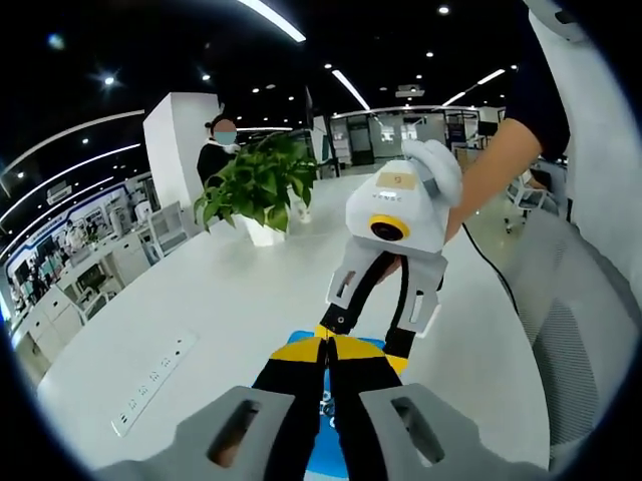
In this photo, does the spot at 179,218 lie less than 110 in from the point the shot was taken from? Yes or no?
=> yes
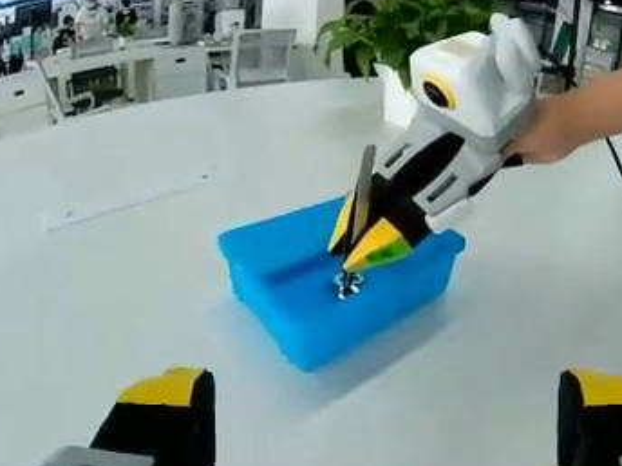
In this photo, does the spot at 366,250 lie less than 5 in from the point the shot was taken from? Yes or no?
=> no
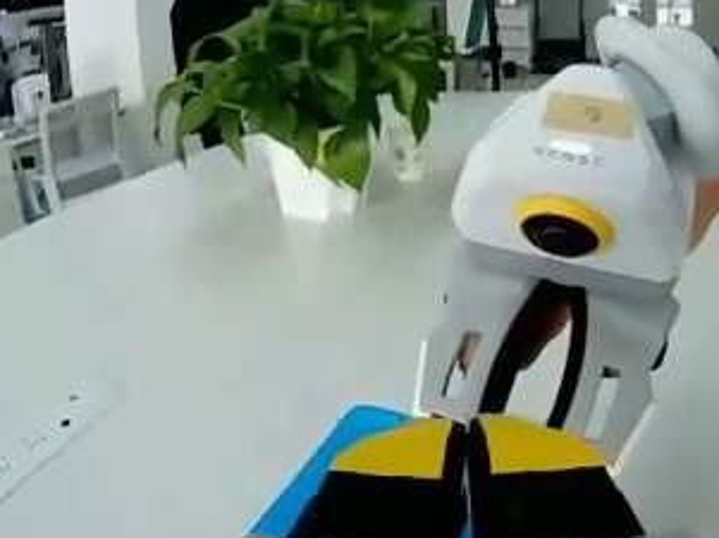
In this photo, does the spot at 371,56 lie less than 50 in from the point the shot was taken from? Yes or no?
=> yes
